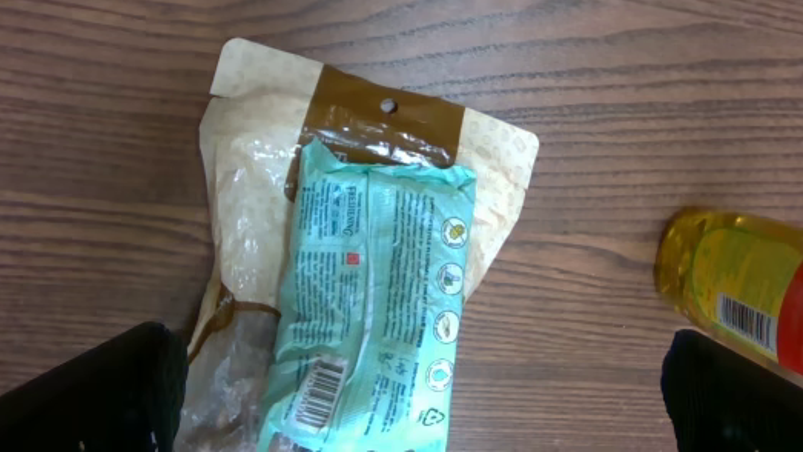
[request] Distance and direction, both horizontal and vertical, from the gripper's aim to the teal packet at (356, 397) (cm)?
[reply] left by 2.3, down by 9.3
[request] Check the distance from my fingertips to the yellow bottle. (Unit: cm) Leave out the unit.
[reply] 19.7
[request] What's the approach-axis offset to the teal packet from the fingertips (cm)? Leave out the unit.
[reply] 6.8
